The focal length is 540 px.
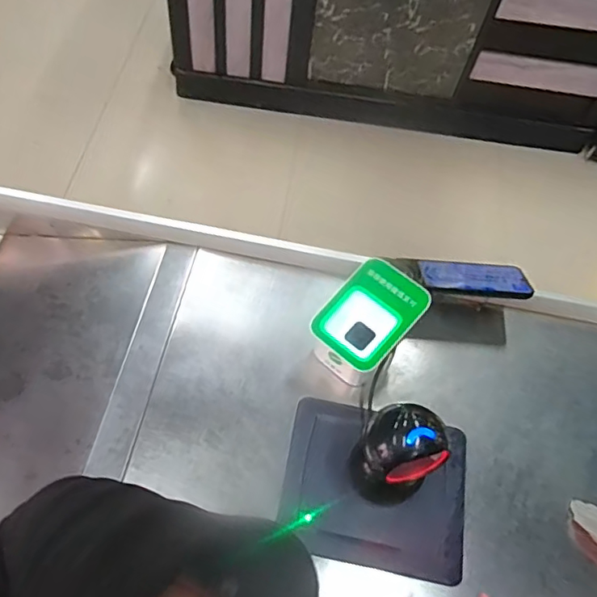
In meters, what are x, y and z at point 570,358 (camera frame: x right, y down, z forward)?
(0.402, 0.091, 0.821)

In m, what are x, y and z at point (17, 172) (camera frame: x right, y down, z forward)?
(-1.065, -0.475, 1.998)

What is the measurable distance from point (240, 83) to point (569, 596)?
2.15 m

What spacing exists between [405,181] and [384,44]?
1.861 ft

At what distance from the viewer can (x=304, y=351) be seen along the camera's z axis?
2.544 ft

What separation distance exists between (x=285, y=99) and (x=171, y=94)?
0.50 meters

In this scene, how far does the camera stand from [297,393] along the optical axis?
73.9cm

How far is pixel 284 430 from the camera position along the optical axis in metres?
0.71

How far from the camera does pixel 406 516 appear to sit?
669 millimetres

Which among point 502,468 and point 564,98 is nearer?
point 502,468

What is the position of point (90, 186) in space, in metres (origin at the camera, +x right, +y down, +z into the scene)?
(-0.815, -0.435, 2.075)

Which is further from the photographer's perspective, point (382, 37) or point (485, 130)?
point (485, 130)

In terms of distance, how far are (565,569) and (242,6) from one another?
6.657 feet

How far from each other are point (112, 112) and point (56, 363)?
5.826 ft

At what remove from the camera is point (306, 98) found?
7.646ft

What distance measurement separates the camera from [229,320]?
79.6 centimetres

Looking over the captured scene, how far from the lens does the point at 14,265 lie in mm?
903

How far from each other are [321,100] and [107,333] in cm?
182.9

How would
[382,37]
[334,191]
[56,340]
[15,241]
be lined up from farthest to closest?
1. [334,191]
2. [382,37]
3. [15,241]
4. [56,340]

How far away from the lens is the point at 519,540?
0.67 meters

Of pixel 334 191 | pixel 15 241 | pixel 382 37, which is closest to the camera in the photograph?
pixel 15 241

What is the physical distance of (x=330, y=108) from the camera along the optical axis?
7.745ft

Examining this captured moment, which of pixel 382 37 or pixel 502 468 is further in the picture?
pixel 382 37
